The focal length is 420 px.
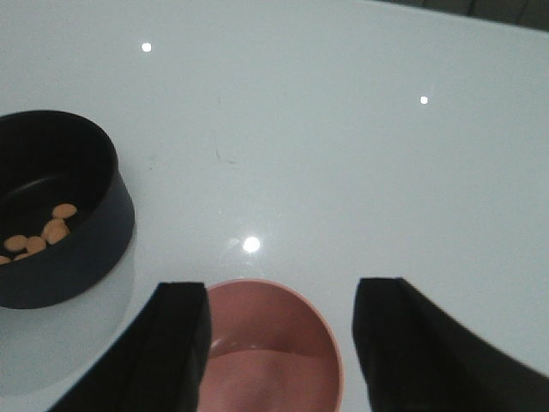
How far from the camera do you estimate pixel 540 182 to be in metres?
0.47

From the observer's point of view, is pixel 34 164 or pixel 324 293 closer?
pixel 324 293

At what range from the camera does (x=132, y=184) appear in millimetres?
470

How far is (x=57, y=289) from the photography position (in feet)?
1.18

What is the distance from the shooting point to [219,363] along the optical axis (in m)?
0.34

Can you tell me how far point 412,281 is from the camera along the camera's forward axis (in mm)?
398

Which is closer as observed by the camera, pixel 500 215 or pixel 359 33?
pixel 500 215

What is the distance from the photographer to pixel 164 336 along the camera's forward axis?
9.1 centimetres

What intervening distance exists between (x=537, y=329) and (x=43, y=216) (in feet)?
1.57

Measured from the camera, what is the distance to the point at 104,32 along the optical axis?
66.0cm

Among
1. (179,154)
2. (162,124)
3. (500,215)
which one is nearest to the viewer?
(500,215)

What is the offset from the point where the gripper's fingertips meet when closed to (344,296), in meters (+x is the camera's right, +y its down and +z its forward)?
(0.063, 0.060, 0.271)

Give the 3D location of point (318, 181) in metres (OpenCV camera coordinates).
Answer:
(0.052, -0.016, 0.474)

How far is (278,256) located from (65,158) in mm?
248

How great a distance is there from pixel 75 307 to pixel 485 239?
39.7cm

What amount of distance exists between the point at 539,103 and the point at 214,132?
1.388 feet

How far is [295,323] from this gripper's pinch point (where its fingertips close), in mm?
226

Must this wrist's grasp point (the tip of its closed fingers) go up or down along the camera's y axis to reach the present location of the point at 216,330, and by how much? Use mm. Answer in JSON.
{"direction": "down", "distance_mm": 75}

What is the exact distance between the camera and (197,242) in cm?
42.4

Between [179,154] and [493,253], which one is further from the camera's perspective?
[179,154]

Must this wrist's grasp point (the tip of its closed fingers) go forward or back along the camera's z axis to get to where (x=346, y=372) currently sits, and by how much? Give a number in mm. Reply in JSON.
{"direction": "forward", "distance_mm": 229}

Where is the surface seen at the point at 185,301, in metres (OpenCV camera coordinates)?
(-0.021, 0.026, 0.103)

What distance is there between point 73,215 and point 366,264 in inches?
11.82

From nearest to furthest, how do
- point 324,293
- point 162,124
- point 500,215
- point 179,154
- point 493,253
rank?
point 324,293 → point 493,253 → point 500,215 → point 179,154 → point 162,124

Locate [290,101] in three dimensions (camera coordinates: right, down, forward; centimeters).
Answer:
(2.4, -12.5, 56.1)

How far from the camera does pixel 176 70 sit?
60.2 centimetres

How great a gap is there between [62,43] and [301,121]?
0.39m
